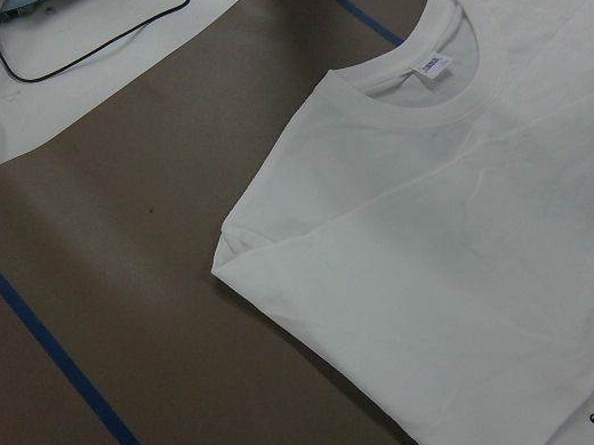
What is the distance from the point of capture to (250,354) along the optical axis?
37.8 centimetres

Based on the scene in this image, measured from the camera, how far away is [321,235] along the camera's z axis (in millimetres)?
418

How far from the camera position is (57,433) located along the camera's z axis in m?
0.353

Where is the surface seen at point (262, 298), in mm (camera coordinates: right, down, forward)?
(-26, 57, 394)

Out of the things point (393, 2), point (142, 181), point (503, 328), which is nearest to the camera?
point (503, 328)

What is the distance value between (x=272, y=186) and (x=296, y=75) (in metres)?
0.119

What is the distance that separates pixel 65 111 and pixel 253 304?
0.364m

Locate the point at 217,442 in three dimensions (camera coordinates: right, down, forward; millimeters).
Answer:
(-53, 147, 351)

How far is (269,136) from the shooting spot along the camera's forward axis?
46.1cm

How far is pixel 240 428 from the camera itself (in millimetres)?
355

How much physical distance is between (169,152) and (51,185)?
0.328 ft

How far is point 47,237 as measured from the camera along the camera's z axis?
16.35 inches

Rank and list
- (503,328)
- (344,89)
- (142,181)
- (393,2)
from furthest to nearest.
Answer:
(393,2)
(344,89)
(142,181)
(503,328)

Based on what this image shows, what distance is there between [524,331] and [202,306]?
234mm

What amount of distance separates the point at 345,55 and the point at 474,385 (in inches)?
12.19

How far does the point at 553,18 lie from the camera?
0.520 m

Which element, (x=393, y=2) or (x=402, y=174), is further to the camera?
(x=393, y=2)

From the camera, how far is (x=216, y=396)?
1.195 ft

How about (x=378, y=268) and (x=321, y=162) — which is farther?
(x=321, y=162)

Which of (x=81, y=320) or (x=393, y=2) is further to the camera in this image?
(x=393, y=2)

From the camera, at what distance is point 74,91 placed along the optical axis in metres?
0.614

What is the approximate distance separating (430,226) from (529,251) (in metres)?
0.076

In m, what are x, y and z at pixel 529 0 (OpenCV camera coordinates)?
(0.227, -0.217, 0.530)
